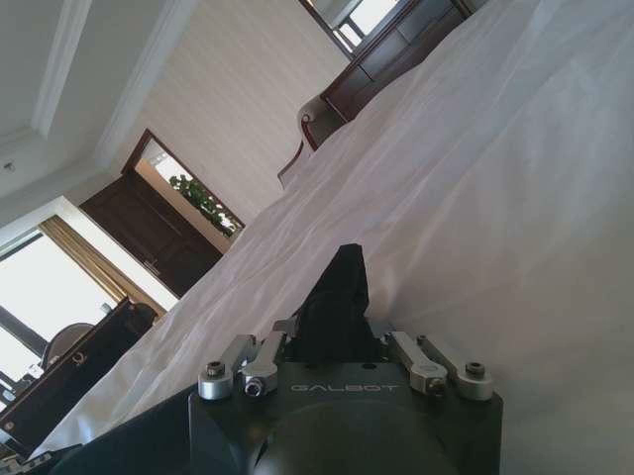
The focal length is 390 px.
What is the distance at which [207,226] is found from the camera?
5.498 metres

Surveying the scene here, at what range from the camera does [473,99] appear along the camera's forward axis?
401mm

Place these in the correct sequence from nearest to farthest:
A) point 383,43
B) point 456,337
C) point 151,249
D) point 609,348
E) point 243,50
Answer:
point 609,348 → point 456,337 → point 383,43 → point 243,50 → point 151,249

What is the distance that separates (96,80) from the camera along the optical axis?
11.949ft

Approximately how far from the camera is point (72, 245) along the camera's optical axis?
4729mm

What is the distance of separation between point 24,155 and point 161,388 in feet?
14.050

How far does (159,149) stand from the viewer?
15.999ft

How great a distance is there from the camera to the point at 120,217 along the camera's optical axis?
4.816 metres

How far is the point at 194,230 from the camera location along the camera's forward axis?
5.340 metres

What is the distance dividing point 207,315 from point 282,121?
3.640 metres

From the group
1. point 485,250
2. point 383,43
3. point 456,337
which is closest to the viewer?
point 456,337

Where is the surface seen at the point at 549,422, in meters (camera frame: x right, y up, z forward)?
(0.066, -0.050, 0.107)

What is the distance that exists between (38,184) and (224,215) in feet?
7.308

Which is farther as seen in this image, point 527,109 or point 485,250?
point 527,109

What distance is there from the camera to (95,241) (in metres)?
4.797

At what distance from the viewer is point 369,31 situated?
314.5 centimetres

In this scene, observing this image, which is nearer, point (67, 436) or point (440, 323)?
point (440, 323)

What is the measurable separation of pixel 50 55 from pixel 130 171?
211.3 cm

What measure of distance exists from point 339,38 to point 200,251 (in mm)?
3266

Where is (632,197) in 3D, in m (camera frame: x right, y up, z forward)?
(0.115, 0.016, 0.138)

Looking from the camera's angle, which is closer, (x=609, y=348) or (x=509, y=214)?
(x=609, y=348)

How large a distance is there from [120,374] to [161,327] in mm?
135

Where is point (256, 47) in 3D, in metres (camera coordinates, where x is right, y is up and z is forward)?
(-0.519, 1.794, 3.578)
